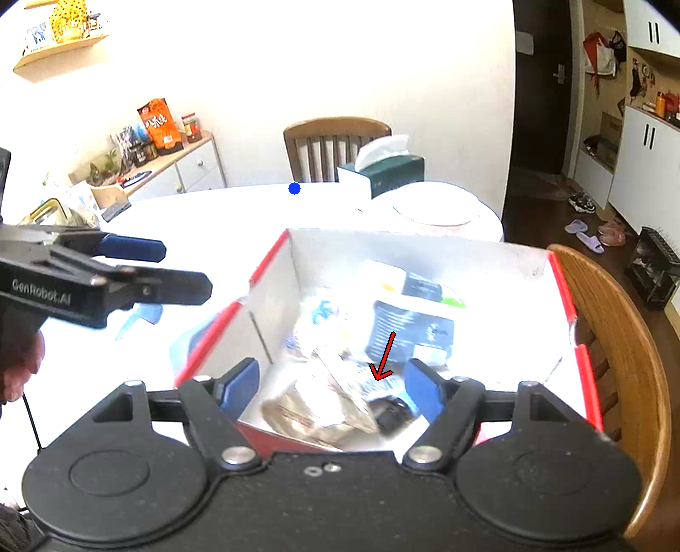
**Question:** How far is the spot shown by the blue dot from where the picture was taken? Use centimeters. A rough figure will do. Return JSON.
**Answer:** {"answer_cm": 67}

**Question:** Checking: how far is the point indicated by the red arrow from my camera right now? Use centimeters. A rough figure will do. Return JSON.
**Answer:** {"answer_cm": 29}

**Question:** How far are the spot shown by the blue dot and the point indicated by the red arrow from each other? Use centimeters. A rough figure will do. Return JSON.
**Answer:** {"answer_cm": 51}

